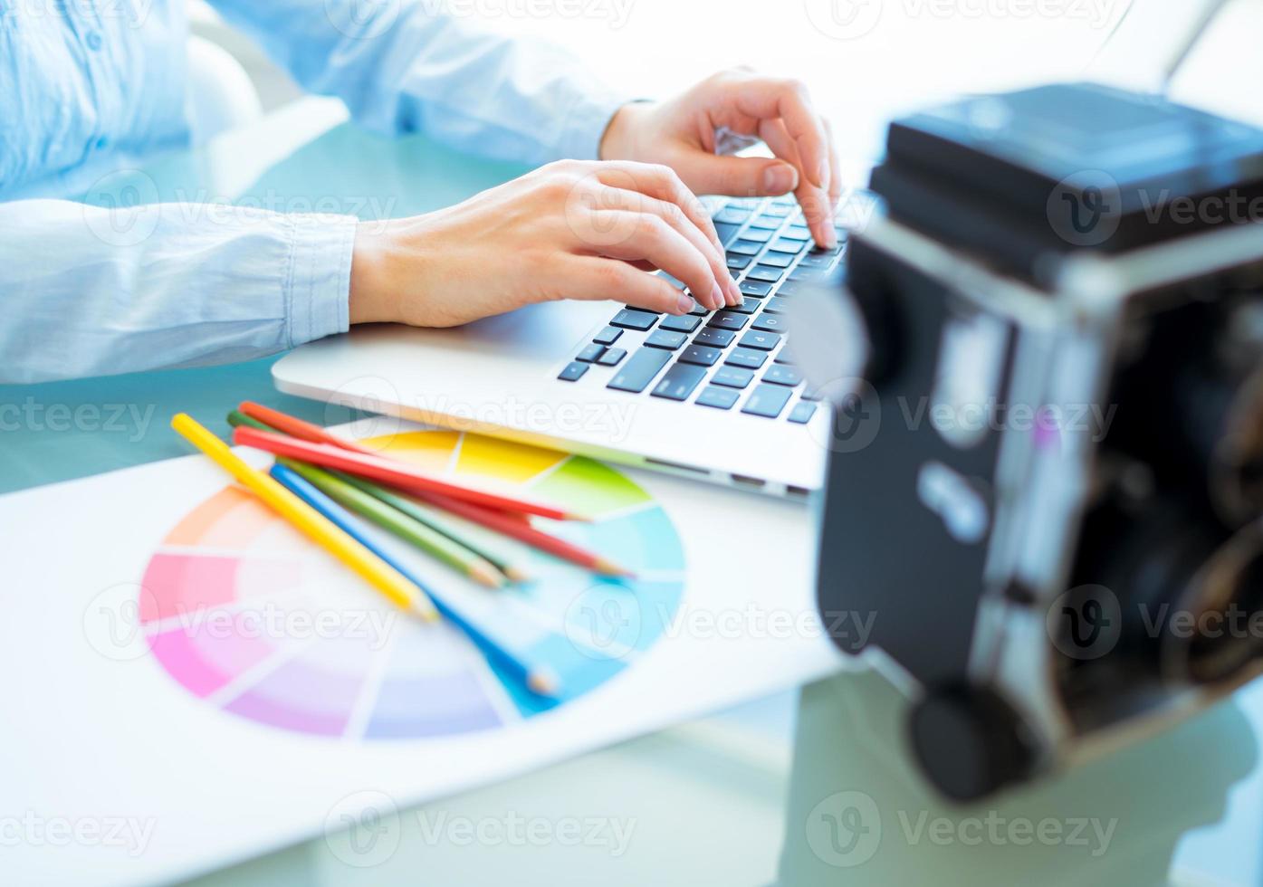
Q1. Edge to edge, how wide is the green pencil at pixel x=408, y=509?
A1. 0.6cm

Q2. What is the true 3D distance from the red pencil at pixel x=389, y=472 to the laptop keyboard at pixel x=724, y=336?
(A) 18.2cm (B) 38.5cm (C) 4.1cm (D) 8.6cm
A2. (A)

